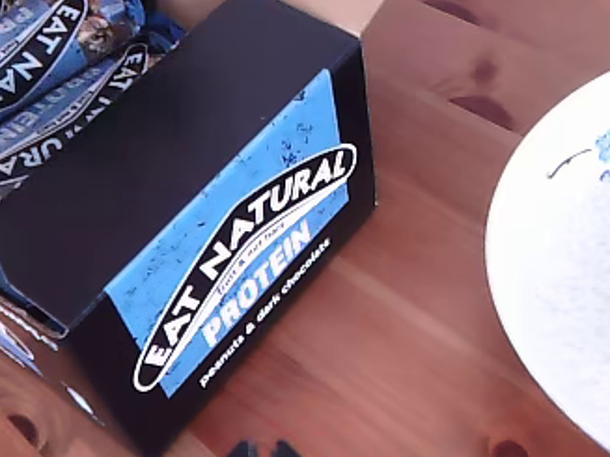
For this image, determine the depth of the surface at (519,180).
=> around 30.9cm
If you measured from the camera, would the box @ (202,213) or the surface at (478,334) be closer?
=> the box @ (202,213)
I want to know how far the surface at (258,163) is from the camera.
=> around 27.1cm
